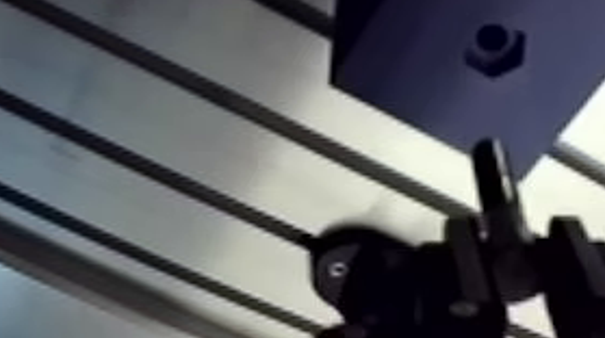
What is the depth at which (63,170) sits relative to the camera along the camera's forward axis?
372 millimetres

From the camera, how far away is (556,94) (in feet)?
0.832

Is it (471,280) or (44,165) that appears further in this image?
(44,165)

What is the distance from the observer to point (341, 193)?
14.57 inches

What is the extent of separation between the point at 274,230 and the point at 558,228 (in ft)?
0.759

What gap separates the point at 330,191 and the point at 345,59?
125 millimetres

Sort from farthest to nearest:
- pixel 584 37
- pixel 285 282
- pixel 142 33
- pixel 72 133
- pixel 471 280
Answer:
pixel 285 282, pixel 72 133, pixel 142 33, pixel 584 37, pixel 471 280

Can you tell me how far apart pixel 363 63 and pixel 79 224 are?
0.657ft

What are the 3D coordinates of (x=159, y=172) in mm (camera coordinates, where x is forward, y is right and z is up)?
(374, -65, -1)

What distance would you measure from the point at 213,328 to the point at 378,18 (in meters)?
0.229

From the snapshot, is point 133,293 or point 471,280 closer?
point 471,280

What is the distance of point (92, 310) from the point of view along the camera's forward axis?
1.328 feet

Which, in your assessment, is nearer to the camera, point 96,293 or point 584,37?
point 584,37

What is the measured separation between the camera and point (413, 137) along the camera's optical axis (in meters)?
0.350

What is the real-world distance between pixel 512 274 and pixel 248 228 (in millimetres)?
228

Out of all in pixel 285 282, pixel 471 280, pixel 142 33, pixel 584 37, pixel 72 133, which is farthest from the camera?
pixel 285 282

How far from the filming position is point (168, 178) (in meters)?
0.375

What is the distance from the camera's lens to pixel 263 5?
1.049 feet

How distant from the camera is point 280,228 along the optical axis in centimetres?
38.8

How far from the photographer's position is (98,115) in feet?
1.160

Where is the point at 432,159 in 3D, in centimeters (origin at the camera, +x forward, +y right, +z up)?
(35.6, 5.6, 0.4)

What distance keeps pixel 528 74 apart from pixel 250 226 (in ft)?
0.564

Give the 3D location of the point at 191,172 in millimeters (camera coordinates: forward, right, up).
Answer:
(367, -49, -1)
